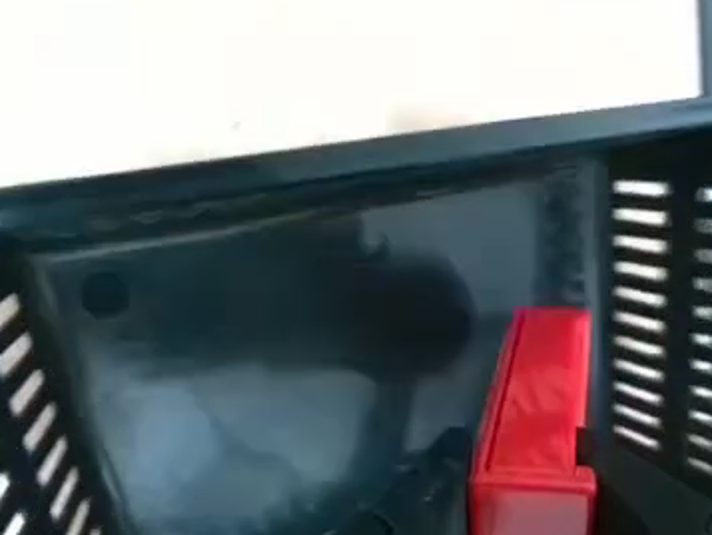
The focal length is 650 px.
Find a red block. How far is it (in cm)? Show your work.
Position in the image: (531, 482)
Opposite edges: (471, 490), (595, 490)
Span in pixels = 595 − 471 = 124 px
Real span ≈ 1.6 cm
Depth = focal length × real span ÷ span in pixels = 650 × 1.6 ÷ 124 = 8.4 cm
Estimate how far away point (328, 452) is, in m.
0.14
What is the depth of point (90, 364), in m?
0.11
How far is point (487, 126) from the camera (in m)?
0.08
